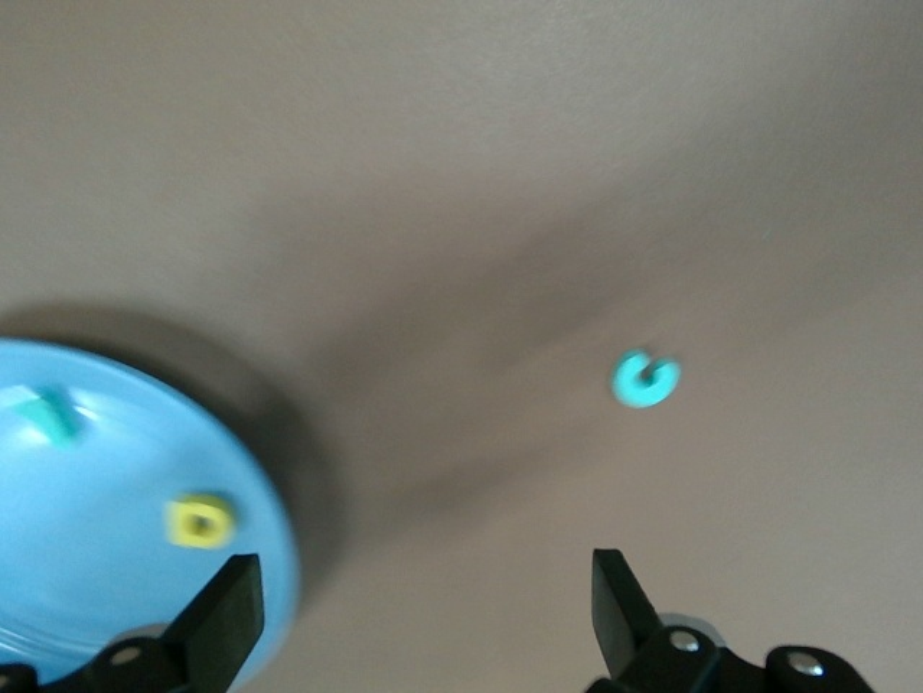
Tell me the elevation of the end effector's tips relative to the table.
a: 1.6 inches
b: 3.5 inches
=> b
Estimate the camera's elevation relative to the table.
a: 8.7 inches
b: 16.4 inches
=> a
